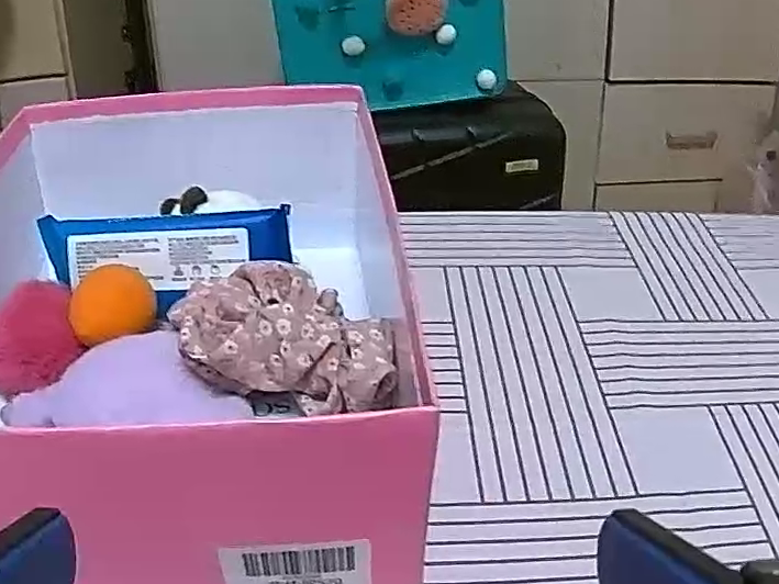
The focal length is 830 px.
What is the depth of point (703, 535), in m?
0.323
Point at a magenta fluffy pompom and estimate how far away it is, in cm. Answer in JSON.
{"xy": [26, 340], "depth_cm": 38.1}
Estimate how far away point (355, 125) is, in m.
0.474
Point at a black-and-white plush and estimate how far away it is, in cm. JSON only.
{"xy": [197, 200], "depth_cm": 42.3}
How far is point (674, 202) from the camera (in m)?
1.379
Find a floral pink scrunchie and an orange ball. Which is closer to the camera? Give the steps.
Floral pink scrunchie: at (285, 340), depth ≈ 33.4 cm
Orange ball: at (111, 304), depth ≈ 37.2 cm
Comparison: 33.4 < 37.2
Closer to the camera: floral pink scrunchie
